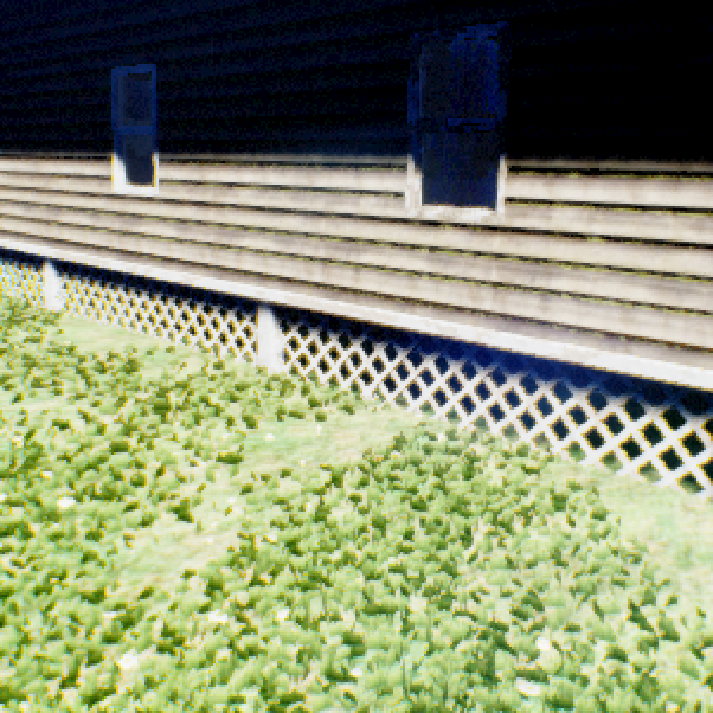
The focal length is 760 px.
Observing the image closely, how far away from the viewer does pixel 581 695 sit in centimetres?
341

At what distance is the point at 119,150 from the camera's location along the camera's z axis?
9.88 meters

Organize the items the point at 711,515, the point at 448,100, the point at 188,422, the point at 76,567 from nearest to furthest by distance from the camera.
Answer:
1. the point at 76,567
2. the point at 711,515
3. the point at 188,422
4. the point at 448,100

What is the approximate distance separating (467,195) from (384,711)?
808cm

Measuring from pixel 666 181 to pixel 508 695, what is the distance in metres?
3.42

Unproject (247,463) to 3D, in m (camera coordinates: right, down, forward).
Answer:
(-0.81, 0.78, 6.11)

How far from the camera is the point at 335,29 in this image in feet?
22.5

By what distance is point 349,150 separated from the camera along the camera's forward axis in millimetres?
7019

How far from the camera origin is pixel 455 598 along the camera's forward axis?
4.26m

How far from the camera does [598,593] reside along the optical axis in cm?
430

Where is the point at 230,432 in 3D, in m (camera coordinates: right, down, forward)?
(-1.04, 0.60, 6.72)

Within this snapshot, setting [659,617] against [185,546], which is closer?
[659,617]

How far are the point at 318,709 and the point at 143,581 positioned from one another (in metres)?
1.49

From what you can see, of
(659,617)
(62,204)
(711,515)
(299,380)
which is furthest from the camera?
(62,204)

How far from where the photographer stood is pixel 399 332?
23.3 ft

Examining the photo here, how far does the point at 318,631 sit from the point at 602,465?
9.49 ft

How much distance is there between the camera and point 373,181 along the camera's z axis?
688cm

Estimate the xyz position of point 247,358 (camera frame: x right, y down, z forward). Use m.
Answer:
(-1.23, -0.03, 9.07)

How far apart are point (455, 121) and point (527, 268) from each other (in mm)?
1385

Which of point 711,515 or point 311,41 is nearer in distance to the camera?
point 711,515

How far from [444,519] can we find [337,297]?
3.05 meters

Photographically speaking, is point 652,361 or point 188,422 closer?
point 652,361

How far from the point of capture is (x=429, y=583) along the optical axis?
14.1 feet
